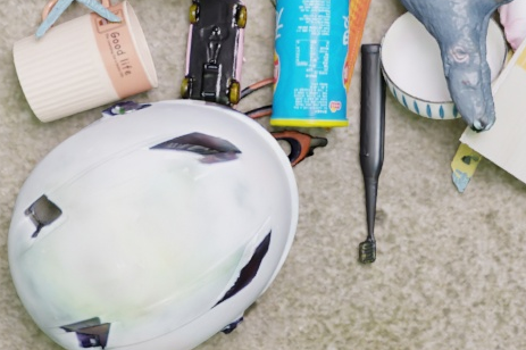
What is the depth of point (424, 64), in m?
0.942
